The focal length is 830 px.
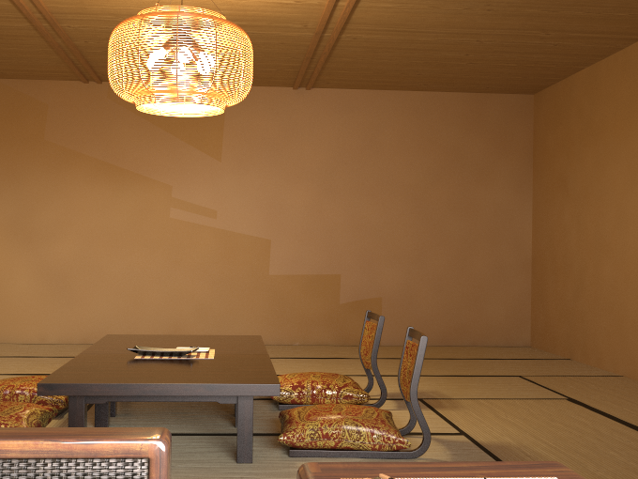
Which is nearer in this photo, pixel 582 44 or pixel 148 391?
pixel 148 391

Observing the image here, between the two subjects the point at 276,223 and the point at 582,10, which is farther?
the point at 276,223

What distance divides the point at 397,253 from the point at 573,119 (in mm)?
2047

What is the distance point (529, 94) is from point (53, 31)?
463 centimetres

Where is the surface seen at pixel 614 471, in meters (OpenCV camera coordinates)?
(1.24, 0.98, 3.54)

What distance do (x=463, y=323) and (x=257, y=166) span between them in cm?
255

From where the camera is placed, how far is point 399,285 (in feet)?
26.8

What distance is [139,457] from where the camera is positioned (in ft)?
5.46

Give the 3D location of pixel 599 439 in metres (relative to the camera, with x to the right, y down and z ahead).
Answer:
(1.39, 0.99, 4.17)

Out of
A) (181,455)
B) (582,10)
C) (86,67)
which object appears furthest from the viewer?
(86,67)

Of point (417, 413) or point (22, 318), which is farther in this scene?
point (22, 318)

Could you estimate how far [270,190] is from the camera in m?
8.05

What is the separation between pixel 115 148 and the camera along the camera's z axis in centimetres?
790

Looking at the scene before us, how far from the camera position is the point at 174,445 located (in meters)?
3.84

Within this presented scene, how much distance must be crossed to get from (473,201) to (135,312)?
11.4 feet

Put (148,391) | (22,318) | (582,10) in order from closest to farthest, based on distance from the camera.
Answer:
(148,391) → (582,10) → (22,318)

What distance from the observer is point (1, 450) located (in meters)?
1.63

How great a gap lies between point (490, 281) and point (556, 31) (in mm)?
2970

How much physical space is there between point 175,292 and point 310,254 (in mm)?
1345

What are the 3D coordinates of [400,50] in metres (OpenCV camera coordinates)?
(0.64, -1.48, 6.57)

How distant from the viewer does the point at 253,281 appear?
8.02 m

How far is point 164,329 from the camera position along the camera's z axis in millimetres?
7926

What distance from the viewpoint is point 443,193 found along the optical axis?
8241 millimetres
